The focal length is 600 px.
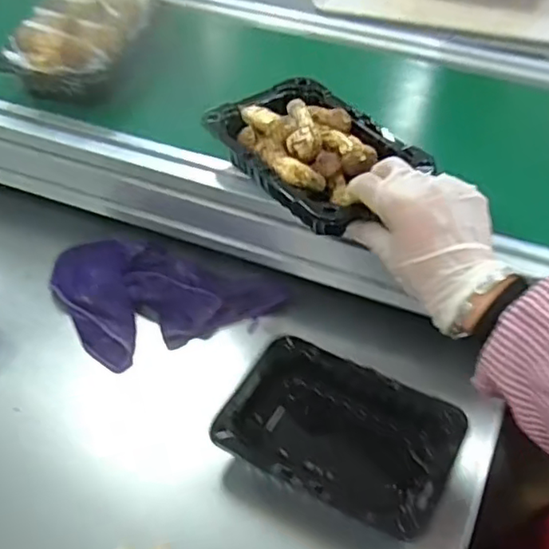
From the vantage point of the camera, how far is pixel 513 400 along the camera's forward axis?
0.384 meters

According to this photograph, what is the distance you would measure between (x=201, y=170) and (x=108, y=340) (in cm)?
18.0

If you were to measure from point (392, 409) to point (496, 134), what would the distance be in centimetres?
68.0

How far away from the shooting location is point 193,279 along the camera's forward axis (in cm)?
60.2

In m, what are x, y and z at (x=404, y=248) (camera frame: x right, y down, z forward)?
(0.092, -0.016, 0.429)

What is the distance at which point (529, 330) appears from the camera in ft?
1.216

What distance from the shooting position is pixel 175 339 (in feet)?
1.877

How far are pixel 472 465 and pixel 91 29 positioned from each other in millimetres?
540

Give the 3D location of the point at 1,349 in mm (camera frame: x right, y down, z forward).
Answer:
(-261, 75, 579)

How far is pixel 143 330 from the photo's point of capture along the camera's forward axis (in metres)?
0.589

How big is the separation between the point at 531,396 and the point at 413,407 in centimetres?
13.1

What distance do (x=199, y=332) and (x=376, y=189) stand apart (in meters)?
0.231

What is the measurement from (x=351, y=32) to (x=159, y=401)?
475 millimetres

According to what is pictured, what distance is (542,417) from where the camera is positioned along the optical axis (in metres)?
0.381

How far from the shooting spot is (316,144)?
51.4 cm

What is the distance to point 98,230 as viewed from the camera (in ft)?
2.186

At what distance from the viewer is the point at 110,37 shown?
63.6cm

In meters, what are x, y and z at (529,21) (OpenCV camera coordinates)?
(0.319, -0.306, 0.801)
